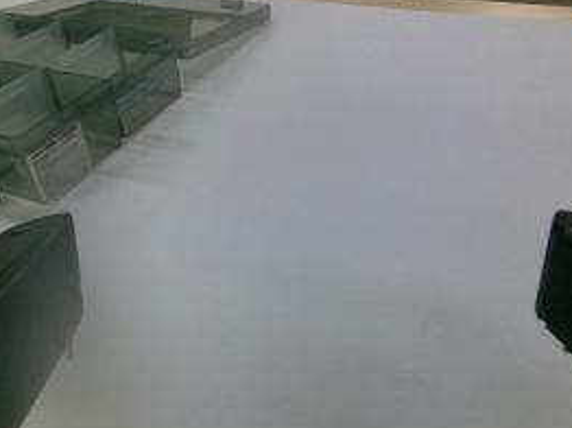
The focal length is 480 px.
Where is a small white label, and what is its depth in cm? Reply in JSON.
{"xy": [60, 164], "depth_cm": 23.1}
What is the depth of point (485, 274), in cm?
18.7
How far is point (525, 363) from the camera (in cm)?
15.8
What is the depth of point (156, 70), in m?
0.284
